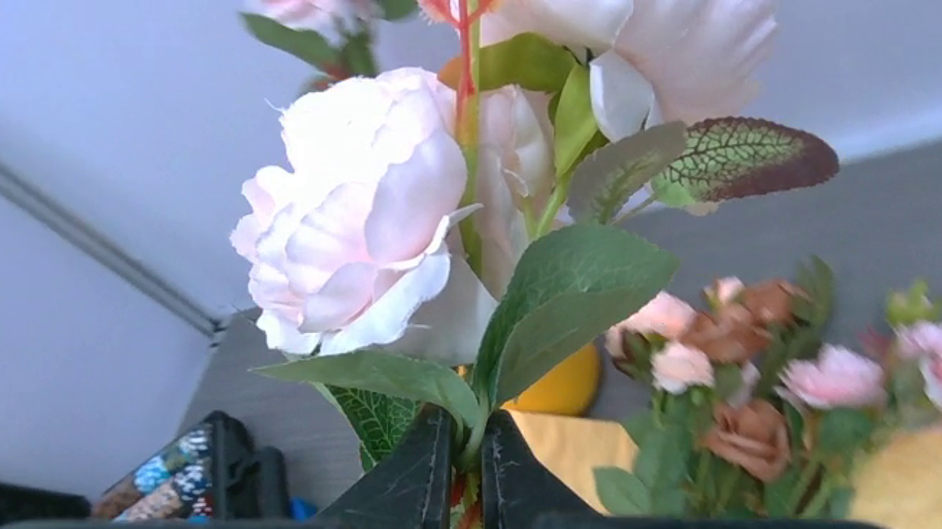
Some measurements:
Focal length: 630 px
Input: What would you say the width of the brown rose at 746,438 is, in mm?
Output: 53
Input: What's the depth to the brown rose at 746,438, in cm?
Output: 38.2
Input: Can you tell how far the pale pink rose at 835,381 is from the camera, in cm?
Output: 37.7
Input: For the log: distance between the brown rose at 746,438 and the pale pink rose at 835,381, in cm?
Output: 6.4
